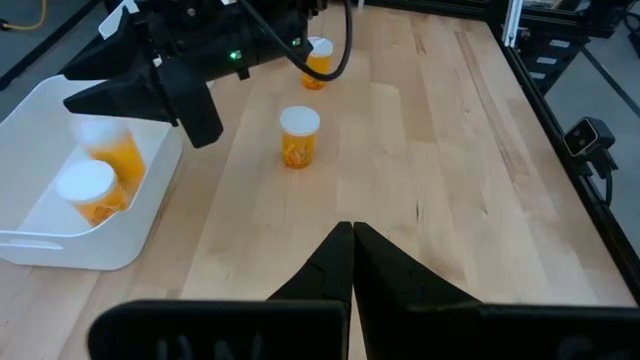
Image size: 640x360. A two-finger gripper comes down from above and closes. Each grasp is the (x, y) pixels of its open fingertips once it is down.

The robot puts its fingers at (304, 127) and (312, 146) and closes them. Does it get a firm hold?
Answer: No

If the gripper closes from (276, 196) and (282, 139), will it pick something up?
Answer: No

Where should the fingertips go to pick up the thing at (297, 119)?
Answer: [[271, 135], [325, 140]]

